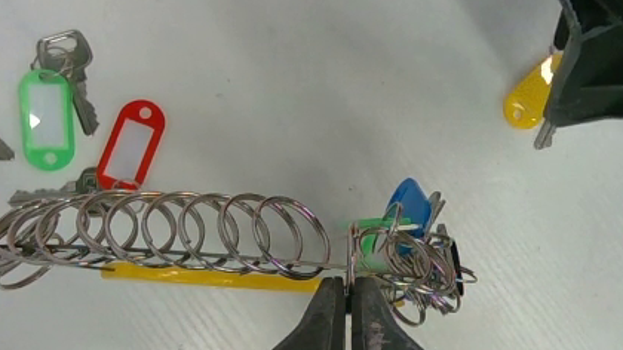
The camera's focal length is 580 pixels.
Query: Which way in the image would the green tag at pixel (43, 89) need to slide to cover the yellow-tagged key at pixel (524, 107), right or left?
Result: right
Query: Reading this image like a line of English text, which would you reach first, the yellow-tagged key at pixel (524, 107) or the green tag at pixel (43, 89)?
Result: the green tag
